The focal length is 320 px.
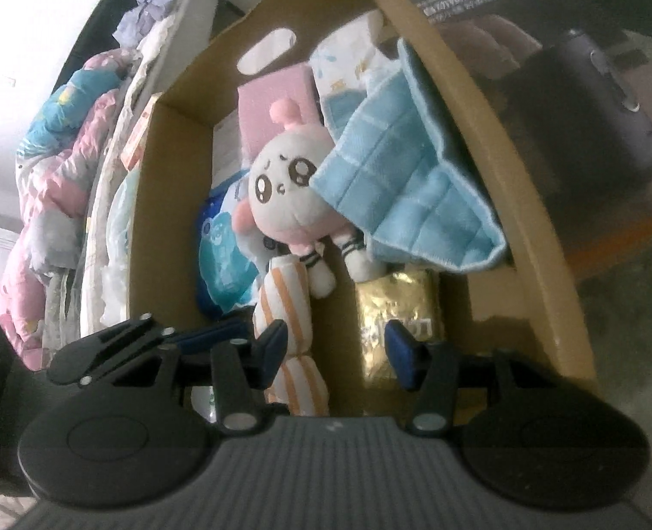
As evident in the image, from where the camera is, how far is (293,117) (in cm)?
23.6

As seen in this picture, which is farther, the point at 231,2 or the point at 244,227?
the point at 231,2

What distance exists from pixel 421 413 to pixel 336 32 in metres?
0.317

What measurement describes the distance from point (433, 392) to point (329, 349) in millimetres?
184

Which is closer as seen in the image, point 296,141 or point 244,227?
point 296,141

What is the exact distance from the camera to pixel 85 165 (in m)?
0.850

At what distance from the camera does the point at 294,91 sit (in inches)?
11.20

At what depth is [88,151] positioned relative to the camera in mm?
860

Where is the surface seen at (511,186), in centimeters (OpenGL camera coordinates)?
(5.8, 2.5, -8.7)

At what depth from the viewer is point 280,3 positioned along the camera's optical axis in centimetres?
23.9

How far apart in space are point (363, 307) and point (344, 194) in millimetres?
75

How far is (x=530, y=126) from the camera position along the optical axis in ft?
0.719

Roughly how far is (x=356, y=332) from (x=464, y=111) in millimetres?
176

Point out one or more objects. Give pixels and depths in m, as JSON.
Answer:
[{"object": "blue cloth", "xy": [399, 183], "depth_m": 0.182}, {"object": "cardboard box", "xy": [541, 231], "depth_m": 0.081}]

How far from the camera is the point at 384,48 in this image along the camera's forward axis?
222 millimetres

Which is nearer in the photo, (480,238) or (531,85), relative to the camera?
(480,238)

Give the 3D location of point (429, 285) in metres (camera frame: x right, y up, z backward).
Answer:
(0.063, -0.013, -0.190)

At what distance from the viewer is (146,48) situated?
0.930 metres
